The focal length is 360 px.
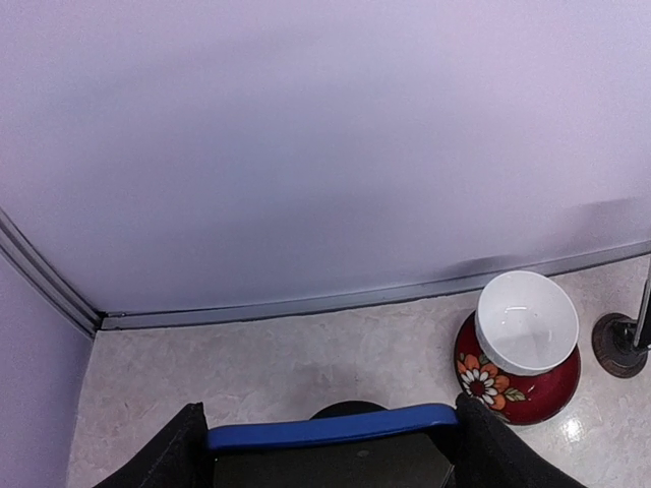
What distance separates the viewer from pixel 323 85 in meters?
0.267

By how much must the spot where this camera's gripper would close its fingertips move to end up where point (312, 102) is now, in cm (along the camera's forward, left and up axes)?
(18.2, 1.3, 16.6)

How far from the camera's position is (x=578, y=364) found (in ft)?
1.078

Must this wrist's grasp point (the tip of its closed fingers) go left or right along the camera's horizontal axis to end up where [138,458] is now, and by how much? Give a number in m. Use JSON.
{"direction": "left", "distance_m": 0.043}

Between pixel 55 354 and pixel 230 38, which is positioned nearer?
pixel 230 38

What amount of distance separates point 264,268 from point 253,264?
0.050 ft

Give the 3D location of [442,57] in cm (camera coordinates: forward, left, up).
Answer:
(24.9, -9.2, 14.8)

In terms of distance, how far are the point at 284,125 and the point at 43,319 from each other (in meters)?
0.442

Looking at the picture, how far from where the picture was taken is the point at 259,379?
0.400 metres

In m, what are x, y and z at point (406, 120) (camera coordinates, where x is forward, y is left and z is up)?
(0.293, -0.069, 0.107)

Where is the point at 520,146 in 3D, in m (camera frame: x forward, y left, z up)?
(0.313, -0.192, 0.097)

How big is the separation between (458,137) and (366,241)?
15.5cm

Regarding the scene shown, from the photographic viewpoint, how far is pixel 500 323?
367 mm

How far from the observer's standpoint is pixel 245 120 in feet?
0.935

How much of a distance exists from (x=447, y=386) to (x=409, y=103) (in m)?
0.296

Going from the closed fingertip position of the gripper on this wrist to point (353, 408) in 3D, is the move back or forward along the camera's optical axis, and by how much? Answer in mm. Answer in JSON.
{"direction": "forward", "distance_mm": 218}

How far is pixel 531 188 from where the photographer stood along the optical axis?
35.3cm

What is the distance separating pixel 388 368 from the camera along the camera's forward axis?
15.34 inches

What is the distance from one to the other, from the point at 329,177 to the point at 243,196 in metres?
0.086

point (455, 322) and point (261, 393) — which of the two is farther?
point (455, 322)

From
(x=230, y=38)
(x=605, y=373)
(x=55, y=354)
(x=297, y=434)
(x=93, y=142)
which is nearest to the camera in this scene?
(x=297, y=434)

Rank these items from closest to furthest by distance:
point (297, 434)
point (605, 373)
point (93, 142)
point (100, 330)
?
1. point (297, 434)
2. point (93, 142)
3. point (605, 373)
4. point (100, 330)

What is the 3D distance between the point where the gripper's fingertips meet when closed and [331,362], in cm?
32.2

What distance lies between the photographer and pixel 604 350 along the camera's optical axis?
0.342 meters

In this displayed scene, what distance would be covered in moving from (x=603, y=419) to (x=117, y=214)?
604 mm

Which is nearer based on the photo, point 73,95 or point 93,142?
point 73,95

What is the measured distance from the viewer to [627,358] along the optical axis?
12.84 inches
